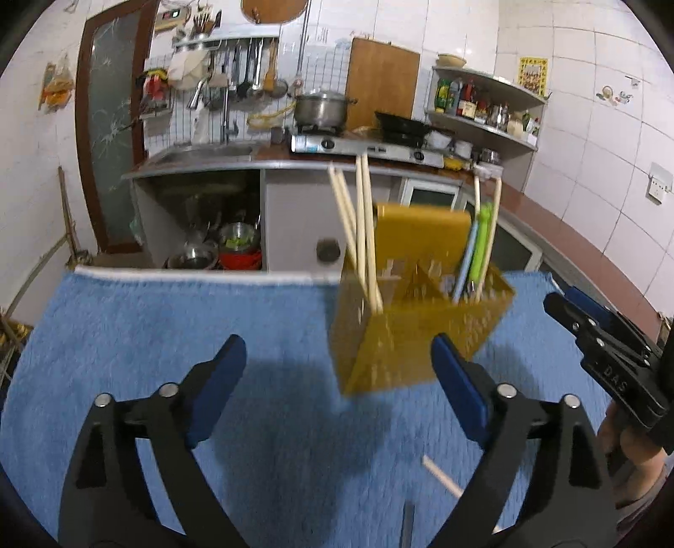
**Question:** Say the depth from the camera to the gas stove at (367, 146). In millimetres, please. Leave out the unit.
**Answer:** 991

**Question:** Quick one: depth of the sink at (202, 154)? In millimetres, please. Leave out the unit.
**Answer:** 962

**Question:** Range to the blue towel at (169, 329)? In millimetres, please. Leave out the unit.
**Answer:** 259

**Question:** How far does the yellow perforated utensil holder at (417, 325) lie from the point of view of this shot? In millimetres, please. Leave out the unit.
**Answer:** 180

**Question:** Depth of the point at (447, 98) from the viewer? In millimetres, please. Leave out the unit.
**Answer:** 1247

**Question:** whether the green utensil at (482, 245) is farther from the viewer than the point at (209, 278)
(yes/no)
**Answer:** no

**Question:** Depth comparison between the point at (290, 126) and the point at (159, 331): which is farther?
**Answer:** point at (290, 126)

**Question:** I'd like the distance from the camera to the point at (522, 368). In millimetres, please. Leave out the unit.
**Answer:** 277

